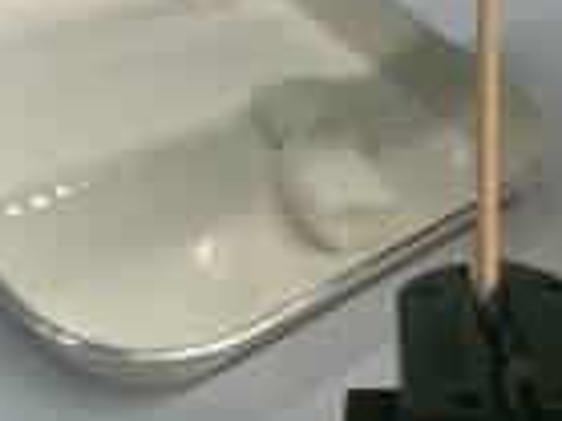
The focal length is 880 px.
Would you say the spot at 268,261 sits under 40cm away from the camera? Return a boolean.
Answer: True
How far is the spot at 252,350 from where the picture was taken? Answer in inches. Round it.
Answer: 7
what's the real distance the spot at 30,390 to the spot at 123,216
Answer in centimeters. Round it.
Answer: 5
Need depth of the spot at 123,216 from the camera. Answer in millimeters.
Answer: 211
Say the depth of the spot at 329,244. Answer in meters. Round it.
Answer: 0.21
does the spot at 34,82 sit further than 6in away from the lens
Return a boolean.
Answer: True
